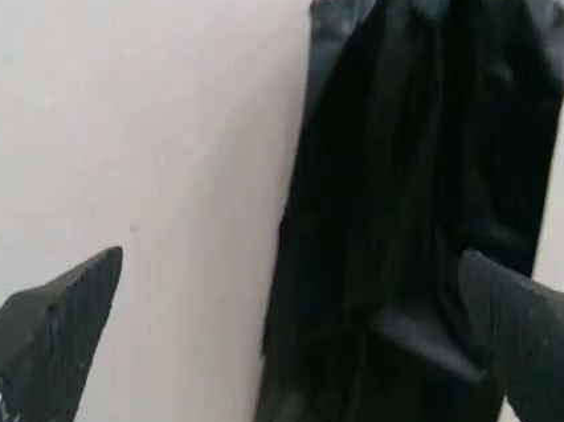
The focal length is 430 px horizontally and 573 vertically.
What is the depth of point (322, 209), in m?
0.414
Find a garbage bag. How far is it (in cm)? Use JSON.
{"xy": [444, 54], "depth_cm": 44.4}
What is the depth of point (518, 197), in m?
0.416
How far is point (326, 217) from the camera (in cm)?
42.1
